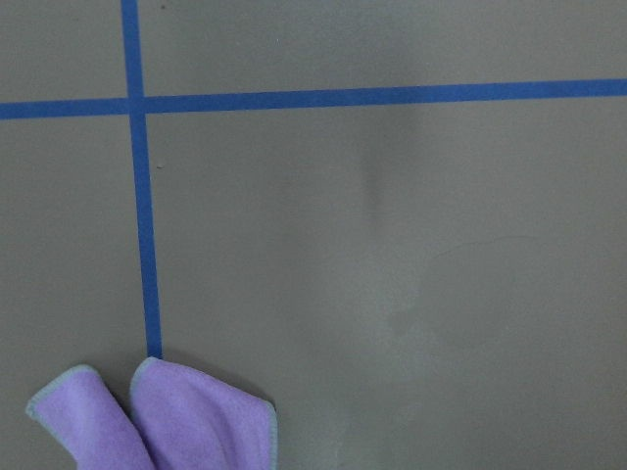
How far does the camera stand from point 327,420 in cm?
30.8

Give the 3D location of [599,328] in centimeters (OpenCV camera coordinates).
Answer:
(18.4, 6.2, 29.3)

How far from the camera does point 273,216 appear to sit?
28.9 cm

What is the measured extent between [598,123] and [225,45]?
0.232 metres

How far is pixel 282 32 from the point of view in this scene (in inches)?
10.77

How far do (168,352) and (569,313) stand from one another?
0.868 feet

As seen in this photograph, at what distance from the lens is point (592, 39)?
0.268m

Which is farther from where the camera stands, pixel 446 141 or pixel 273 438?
pixel 273 438

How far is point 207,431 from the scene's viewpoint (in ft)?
0.955

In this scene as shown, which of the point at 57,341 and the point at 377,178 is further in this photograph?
the point at 57,341

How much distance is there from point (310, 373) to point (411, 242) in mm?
111

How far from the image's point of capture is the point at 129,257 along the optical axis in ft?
0.970

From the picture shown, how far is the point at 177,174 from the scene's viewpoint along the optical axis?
287mm

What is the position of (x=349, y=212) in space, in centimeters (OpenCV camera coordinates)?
(2.2, -1.3, 28.7)

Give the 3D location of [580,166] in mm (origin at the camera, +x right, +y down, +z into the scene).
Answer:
(164, -41, 279)

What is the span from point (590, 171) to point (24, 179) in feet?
1.172

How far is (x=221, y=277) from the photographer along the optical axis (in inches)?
11.65

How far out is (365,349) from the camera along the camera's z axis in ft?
0.982

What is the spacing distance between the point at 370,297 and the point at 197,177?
5.32 inches

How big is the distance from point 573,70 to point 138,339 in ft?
1.060
